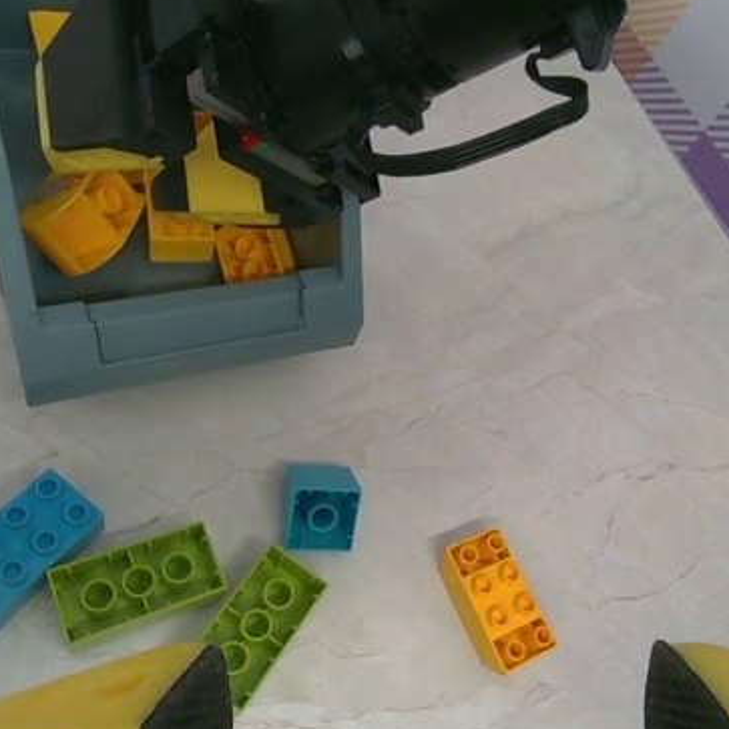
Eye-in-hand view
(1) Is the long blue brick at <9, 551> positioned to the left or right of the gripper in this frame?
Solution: left
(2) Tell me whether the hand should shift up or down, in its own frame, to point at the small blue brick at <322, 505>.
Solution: down
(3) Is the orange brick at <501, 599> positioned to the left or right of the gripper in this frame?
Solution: right
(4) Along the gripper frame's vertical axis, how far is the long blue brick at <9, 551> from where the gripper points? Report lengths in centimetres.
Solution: down: 12.2
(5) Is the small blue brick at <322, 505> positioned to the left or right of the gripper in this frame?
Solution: left
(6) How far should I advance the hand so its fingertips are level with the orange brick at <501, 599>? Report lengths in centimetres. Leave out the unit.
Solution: 22.2
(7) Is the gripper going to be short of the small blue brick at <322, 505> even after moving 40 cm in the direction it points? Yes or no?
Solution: no
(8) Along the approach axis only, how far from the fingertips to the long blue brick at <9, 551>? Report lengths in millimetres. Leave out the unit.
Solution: 183
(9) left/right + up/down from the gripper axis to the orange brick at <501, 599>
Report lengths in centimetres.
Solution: right: 3.2, then down: 18.0
